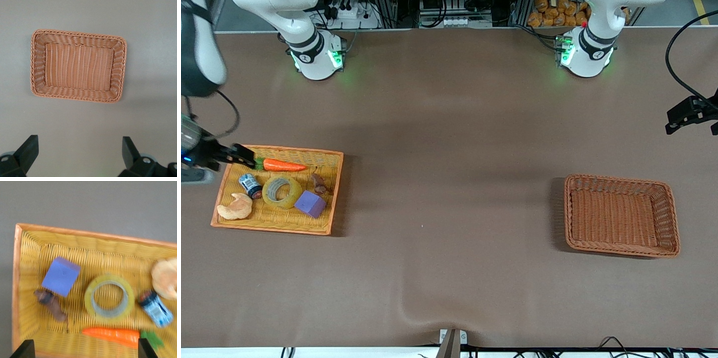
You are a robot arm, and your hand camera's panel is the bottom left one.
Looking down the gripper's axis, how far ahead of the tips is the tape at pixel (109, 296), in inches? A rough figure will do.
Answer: Roughly 11 in.
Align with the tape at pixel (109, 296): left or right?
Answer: Pretty sure it's right.
